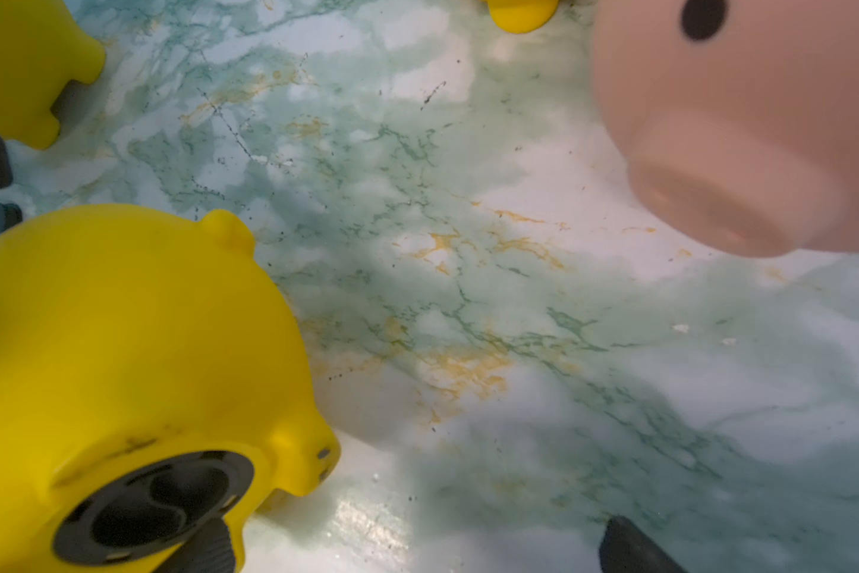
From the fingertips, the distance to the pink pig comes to 110 mm.
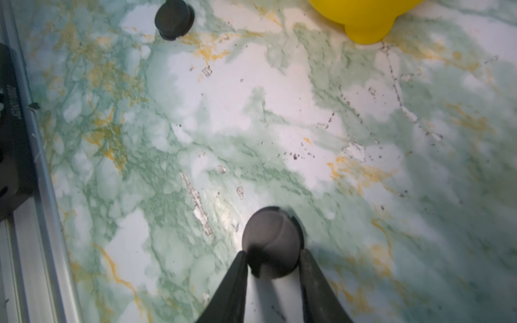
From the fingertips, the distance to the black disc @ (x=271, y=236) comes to 12 mm.
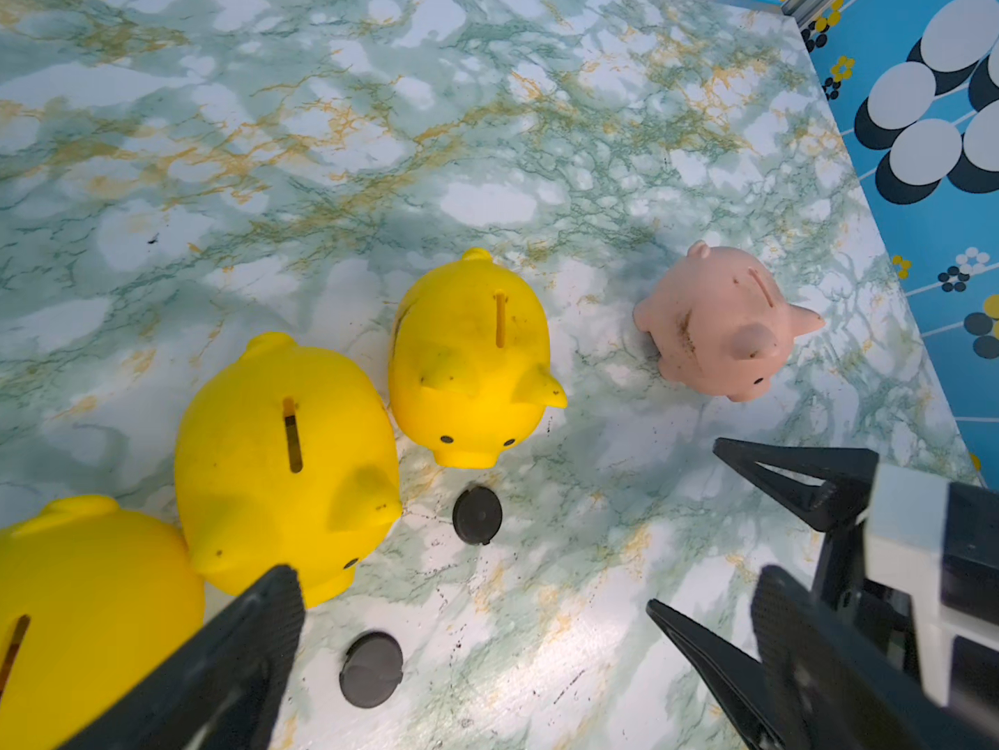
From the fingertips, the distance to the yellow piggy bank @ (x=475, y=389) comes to 150 mm.
